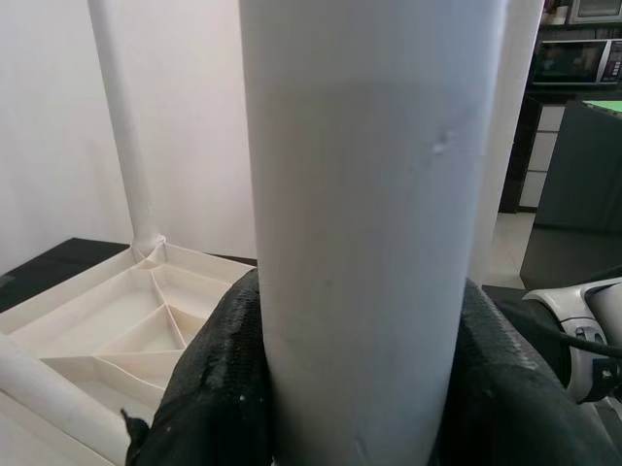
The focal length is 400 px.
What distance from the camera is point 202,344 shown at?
0.212 ft

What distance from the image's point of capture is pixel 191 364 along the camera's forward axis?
61 mm

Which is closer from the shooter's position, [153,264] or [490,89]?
[490,89]

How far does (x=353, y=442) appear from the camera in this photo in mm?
58

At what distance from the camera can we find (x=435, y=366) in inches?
2.28

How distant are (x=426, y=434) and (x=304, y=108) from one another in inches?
2.06

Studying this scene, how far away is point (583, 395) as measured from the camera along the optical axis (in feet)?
0.792

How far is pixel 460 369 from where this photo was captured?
0.199 ft

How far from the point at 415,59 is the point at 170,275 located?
564 millimetres

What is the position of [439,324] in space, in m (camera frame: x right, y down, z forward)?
(0.018, 0.013, 0.056)

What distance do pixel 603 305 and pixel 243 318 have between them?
0.866 feet

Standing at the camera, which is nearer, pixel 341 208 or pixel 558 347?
pixel 341 208

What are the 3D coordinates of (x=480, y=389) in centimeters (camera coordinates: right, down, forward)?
(2.4, 2.2, 5.6)

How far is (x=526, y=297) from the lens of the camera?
0.915ft

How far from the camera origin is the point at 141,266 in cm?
58.1

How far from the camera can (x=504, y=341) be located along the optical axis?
2.41 inches

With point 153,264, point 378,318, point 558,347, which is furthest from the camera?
point 153,264

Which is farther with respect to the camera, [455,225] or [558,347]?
[558,347]

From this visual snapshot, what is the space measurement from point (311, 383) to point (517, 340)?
0.033m

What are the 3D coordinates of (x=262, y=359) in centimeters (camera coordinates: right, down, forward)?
(-0.8, 2.0, 6.3)

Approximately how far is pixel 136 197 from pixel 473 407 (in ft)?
2.042

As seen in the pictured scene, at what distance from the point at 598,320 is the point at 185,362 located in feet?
0.896

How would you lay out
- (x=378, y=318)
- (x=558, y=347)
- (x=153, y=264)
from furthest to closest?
(x=153, y=264) → (x=558, y=347) → (x=378, y=318)
